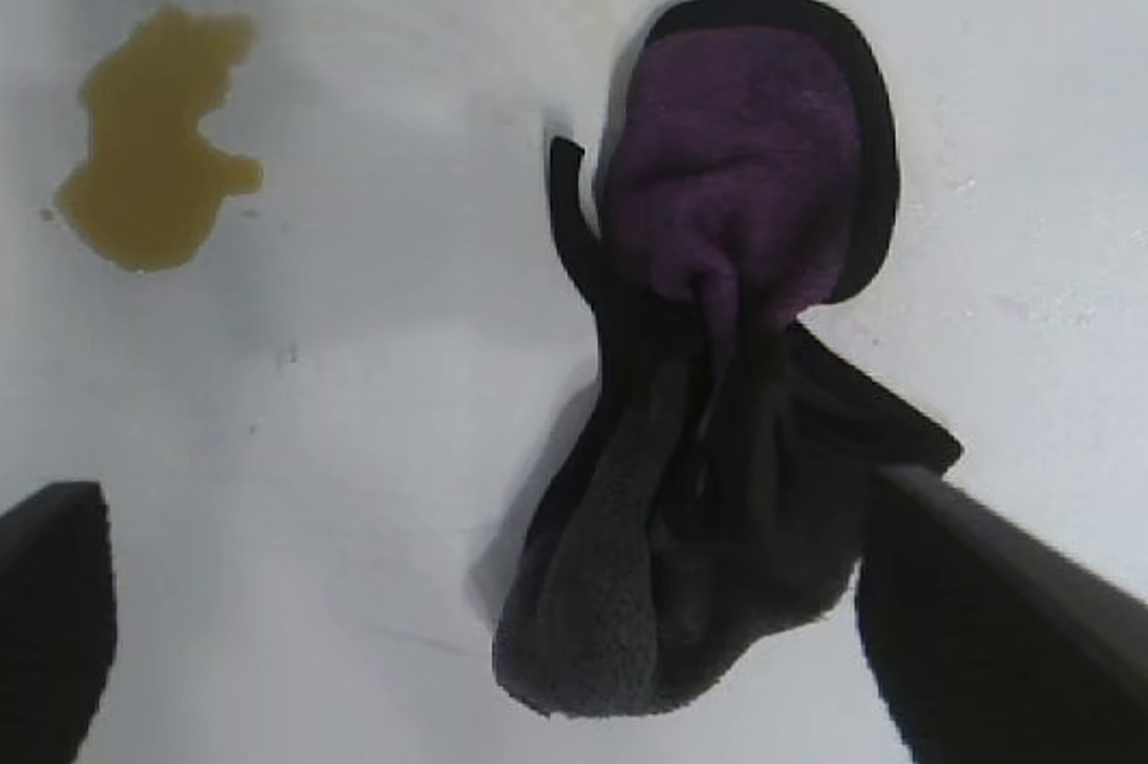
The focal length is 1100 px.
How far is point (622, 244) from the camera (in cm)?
25.8
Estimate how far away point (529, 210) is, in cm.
27.1
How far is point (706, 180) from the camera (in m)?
0.249
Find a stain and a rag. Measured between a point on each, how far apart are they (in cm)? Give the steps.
Stain: pixel (160, 137), depth ≈ 29.3 cm
Rag: pixel (717, 430), depth ≈ 24.6 cm
Gap across the image ≈ 15.4 cm
Depth gap = 29.3 − 24.6 = 4.7 cm
Straight-line distance = √(gap across the image² + depth gap²) = √(15.4² + 4.7²) = 16.1 cm
